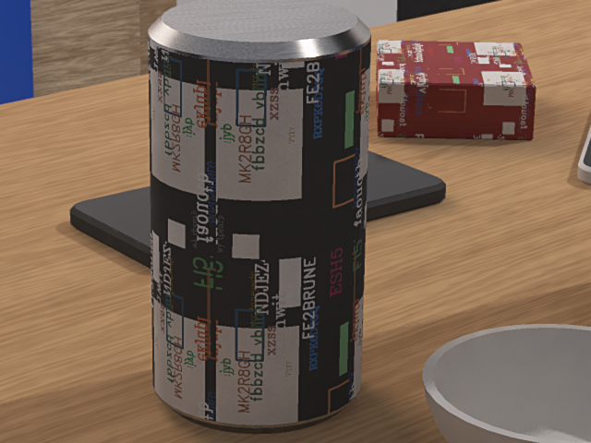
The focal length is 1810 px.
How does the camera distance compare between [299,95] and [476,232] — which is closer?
[299,95]

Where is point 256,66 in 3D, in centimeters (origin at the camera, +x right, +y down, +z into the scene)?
(-1.1, -4.3, 50.6)

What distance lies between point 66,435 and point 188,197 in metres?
0.08

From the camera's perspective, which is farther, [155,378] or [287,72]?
[155,378]

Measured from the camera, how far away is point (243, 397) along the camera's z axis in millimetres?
541

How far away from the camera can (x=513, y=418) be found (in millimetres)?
547

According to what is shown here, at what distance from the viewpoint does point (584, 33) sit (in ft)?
3.39

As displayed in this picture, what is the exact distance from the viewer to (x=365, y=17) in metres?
4.16

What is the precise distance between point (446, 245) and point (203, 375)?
188 millimetres

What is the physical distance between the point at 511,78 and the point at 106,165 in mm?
192

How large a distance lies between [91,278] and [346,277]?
0.15 meters

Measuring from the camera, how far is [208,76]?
51.1 cm

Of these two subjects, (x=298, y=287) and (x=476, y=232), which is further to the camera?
(x=476, y=232)

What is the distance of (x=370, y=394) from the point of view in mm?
577

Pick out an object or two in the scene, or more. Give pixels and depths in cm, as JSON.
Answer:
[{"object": "box", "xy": [453, 90], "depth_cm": 83.0}]

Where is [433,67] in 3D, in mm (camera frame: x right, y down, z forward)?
(65, -72, 855)

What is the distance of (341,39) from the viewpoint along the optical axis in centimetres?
51.8

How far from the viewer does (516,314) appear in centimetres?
64.1
